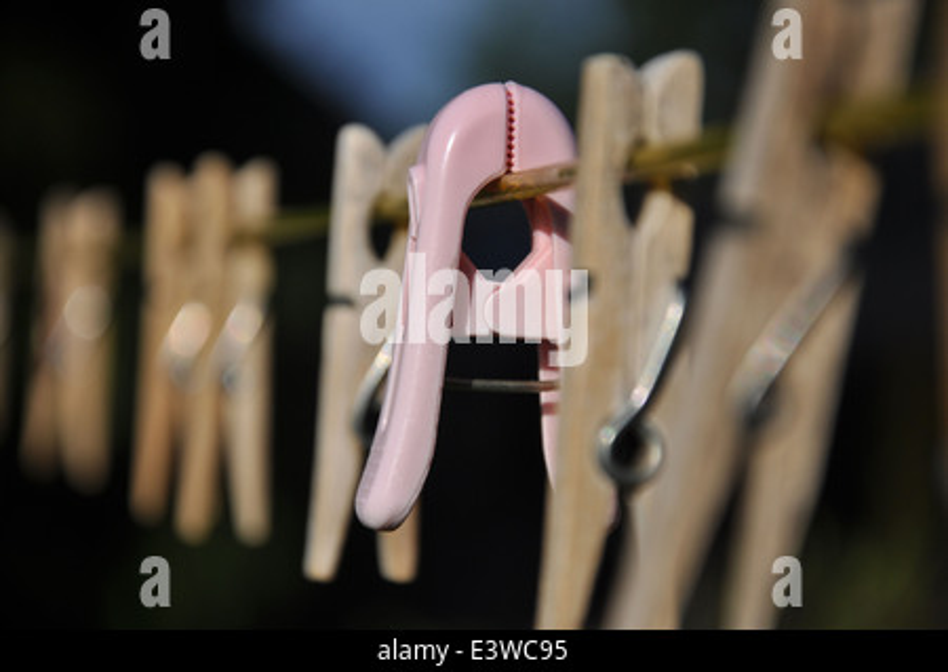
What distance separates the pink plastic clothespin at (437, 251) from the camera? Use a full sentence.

Along the camera's viewing axis, the pink plastic clothespin at (437, 251) is 22.1 centimetres out.

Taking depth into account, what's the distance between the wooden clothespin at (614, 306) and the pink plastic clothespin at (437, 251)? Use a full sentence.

The straight-line distance between the wooden clothespin at (614, 306) and the pink plastic clothespin at (437, 251) is 2.5 centimetres.

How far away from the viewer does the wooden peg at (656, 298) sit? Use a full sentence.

In camera coordinates, the wooden peg at (656, 298) has a depth of 23.5 centimetres.

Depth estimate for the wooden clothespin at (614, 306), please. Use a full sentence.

The estimated depth of the wooden clothespin at (614, 306) from the camera is 22.9 centimetres.

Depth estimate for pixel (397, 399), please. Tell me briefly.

Pixel (397, 399) is at a depth of 21.9 centimetres.

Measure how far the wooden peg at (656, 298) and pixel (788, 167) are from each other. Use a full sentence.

The Euclidean distance from the wooden peg at (656, 298) to pixel (788, 167) measures 4.0 centimetres.

